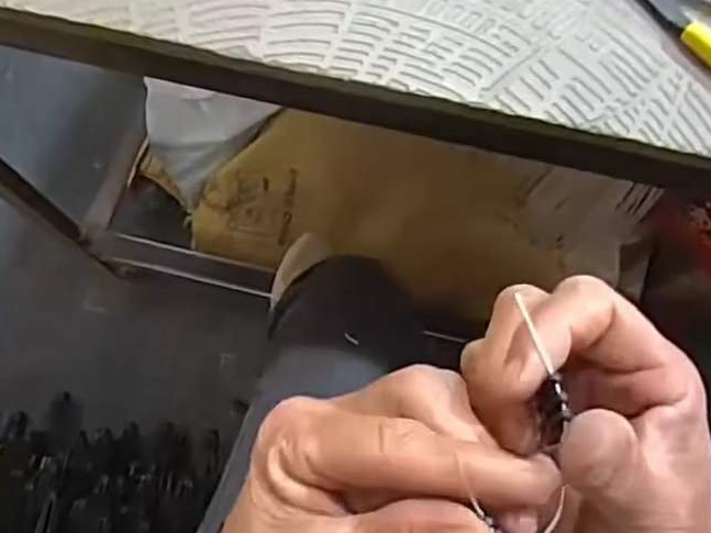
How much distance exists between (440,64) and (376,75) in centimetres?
3.4

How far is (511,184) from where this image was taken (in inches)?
39.70

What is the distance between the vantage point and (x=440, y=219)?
1.06 metres

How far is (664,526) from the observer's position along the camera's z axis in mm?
190

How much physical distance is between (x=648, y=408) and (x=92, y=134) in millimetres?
1165

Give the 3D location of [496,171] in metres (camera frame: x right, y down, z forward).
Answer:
(0.208, -0.141, 1.011)

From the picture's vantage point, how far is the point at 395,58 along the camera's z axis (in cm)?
34.7

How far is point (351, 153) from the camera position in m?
1.05

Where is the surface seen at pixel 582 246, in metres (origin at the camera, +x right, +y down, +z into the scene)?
(0.327, -0.031, 0.994)

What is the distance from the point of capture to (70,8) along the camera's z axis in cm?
35.6

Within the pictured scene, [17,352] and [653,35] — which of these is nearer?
[653,35]

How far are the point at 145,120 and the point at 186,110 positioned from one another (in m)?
0.10

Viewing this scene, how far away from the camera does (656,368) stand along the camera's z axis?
20.7 cm

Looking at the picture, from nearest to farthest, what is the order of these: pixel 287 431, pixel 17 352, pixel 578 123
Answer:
pixel 287 431, pixel 578 123, pixel 17 352

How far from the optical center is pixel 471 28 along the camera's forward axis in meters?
0.35

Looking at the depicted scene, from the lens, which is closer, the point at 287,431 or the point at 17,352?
the point at 287,431

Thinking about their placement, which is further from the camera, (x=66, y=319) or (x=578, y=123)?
(x=66, y=319)

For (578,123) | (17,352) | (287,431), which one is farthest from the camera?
(17,352)

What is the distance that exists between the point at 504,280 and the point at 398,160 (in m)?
0.24

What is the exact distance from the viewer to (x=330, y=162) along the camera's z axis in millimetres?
1058

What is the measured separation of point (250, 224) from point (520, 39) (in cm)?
78.1

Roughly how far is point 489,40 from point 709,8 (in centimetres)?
12.2

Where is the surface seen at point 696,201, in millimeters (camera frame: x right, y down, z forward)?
(368, -71, 736)
